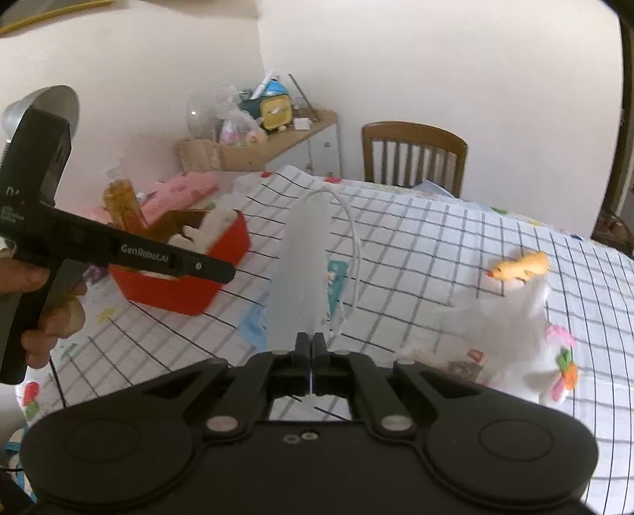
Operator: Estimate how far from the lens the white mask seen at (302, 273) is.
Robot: Somewhere near 15.3 cm.
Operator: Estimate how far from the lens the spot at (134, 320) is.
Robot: Somewhere near 38.0 cm.
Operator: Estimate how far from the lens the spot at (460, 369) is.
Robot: Somewhere near 23.3 cm.
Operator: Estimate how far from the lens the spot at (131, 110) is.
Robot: Somewhere near 66.9 cm.
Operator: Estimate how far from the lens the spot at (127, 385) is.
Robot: Somewhere near 29.3 cm.
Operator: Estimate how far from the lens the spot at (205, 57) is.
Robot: Somewhere near 83.9 cm.
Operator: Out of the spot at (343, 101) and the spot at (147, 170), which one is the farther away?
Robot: I'd go with the spot at (343, 101).
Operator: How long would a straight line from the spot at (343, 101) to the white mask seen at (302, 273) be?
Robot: Estimated: 122.7 cm.
